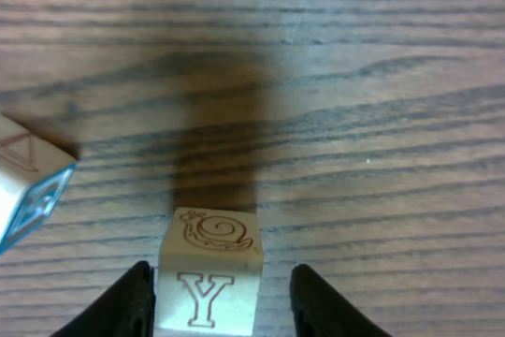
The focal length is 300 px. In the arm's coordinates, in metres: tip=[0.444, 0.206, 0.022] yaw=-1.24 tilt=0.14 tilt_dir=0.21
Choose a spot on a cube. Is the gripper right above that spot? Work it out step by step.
Cube: at (210, 248)
Going straight down, the gripper lands at: (229, 278)
Error right in the image ~ -0.005 m
Error up in the image ~ 0.012 m
Image right, in the arm's axes = (cos(yaw), sin(yaw)) = (cos(-1.24), sin(-1.24)) = (0.325, -0.946)
Image up, in the arm's axes = (-sin(yaw), cos(yaw)) = (0.946, 0.325)
Move = error right * image right + error up * image up = -0.005 * (0.325, -0.946) + 0.012 * (0.946, 0.325) = (0.010, 0.009) m
New position = tip + move = (0.444, 0.206) + (0.010, 0.009) = (0.454, 0.215) m
Distance to move = sqrt(0.010**2 + 0.009**2) = 0.013 m
Lined up (within 0.02 m)? 0.013 < 0.02, so yes
